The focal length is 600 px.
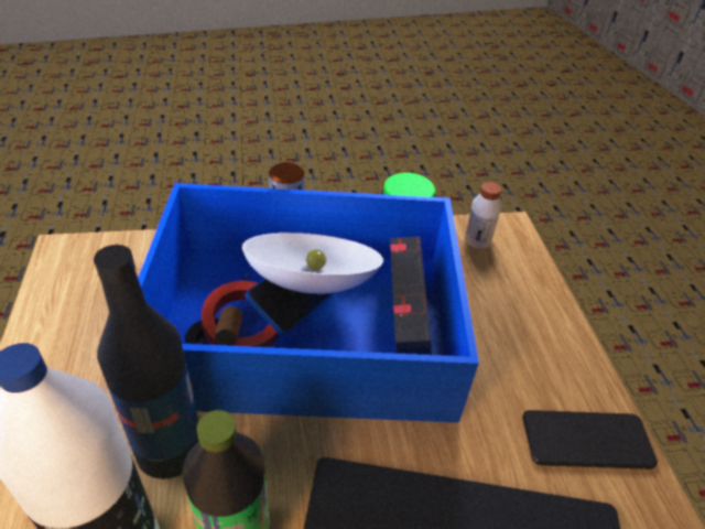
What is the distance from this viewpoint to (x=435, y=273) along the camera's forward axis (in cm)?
91.4

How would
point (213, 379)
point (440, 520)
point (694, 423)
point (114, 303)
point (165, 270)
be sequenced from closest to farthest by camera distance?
1. point (114, 303)
2. point (440, 520)
3. point (213, 379)
4. point (165, 270)
5. point (694, 423)

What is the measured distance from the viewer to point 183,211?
88.4 cm

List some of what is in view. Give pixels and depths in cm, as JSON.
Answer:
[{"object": "ball", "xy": [316, 259], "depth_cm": 82.3}, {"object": "box", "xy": [410, 298], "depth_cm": 76.4}, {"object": "bottle", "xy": [65, 449], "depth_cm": 41.7}]

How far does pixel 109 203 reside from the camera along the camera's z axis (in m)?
2.495

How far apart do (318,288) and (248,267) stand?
0.224 meters

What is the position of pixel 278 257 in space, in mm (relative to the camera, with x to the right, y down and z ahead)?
(-105, -10, 839)

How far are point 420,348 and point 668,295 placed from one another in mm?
1923

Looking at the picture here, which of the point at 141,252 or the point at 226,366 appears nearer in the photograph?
the point at 226,366

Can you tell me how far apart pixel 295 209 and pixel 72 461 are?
522 mm

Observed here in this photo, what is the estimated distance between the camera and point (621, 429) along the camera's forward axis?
0.733 metres

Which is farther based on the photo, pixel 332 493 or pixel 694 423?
pixel 694 423

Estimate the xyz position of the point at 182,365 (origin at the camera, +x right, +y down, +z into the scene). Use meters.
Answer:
(-0.165, 0.097, 0.576)

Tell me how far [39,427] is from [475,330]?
589 millimetres

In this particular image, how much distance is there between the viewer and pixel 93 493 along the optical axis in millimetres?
454

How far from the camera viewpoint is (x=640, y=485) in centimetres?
68.9

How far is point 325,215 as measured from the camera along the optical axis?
0.887 metres

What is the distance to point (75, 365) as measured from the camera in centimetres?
76.5
